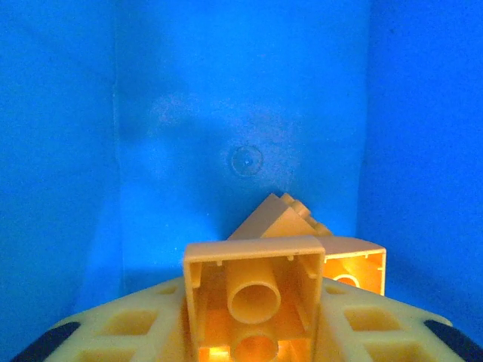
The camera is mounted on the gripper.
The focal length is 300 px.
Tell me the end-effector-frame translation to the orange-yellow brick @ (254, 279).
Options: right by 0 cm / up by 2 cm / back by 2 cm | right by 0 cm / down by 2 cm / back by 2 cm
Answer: right by 0 cm / up by 2 cm / back by 2 cm
